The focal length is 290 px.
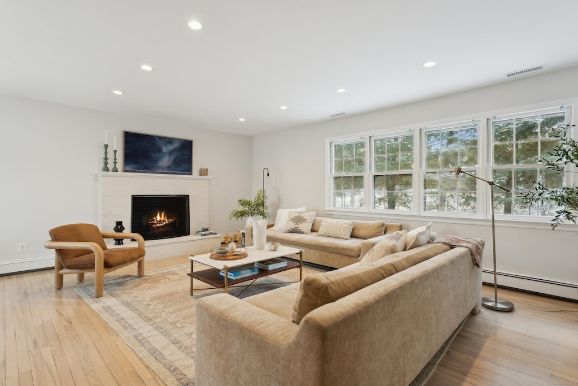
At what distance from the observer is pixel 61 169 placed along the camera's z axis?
4418mm

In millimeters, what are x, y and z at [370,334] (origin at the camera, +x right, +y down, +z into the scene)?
(356, 618, 1246)

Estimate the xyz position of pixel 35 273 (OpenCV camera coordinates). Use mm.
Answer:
(-3690, 1166, 4152)

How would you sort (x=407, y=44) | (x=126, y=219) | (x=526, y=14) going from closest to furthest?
(x=526, y=14) → (x=407, y=44) → (x=126, y=219)

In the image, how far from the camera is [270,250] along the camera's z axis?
358 cm

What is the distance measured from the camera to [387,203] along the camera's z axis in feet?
15.5

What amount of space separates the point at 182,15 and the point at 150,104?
2.65 meters

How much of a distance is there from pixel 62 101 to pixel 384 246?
16.3 ft

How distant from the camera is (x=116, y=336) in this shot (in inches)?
91.5

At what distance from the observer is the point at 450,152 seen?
4059mm

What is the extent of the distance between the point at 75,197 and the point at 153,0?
3.80m

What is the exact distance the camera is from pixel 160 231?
5.40 meters

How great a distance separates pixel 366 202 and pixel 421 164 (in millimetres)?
1072

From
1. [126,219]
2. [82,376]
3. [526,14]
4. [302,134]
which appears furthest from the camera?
[302,134]

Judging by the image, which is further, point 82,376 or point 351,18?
point 351,18

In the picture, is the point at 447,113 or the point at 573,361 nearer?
the point at 573,361

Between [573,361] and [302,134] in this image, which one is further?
[302,134]

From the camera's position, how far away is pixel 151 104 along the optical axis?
4457 mm

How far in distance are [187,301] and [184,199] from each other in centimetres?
304

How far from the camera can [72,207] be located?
4.52 meters

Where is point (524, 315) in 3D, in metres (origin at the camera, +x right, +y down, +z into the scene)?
(2.28, 1.18, 2.77)

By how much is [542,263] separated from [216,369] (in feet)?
12.4

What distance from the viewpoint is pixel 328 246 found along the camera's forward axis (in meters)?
4.16
